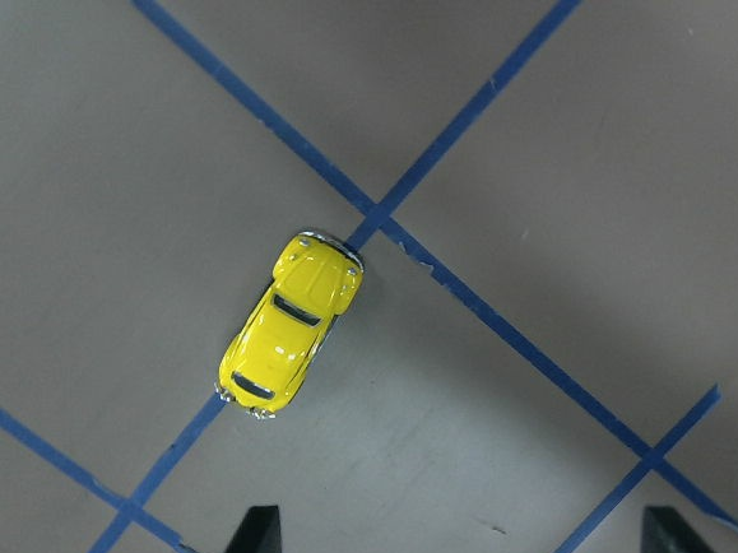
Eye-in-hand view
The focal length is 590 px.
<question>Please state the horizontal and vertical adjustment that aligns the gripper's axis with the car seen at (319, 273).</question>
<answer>61 mm left, then 59 mm up</answer>
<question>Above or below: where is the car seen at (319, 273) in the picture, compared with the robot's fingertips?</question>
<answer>above</answer>
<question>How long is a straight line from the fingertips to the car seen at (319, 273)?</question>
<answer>approx. 181 mm</answer>
